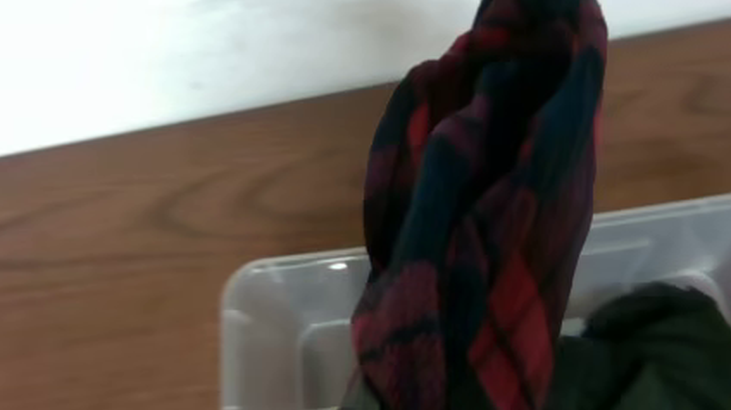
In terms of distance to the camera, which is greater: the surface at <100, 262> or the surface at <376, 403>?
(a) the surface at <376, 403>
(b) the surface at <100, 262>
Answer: (b) the surface at <100, 262>
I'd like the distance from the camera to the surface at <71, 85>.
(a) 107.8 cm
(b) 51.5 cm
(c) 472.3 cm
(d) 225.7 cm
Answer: (b) 51.5 cm
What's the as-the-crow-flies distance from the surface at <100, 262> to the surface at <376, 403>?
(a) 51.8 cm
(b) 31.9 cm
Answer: (a) 51.8 cm
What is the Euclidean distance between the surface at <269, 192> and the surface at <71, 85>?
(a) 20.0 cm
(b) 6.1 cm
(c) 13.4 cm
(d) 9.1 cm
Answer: (a) 20.0 cm
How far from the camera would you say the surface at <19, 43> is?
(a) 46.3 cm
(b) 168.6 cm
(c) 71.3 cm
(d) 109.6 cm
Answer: (a) 46.3 cm
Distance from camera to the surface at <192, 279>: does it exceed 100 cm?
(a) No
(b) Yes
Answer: (a) No
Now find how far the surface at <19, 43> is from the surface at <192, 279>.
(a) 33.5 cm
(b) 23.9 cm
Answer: (b) 23.9 cm
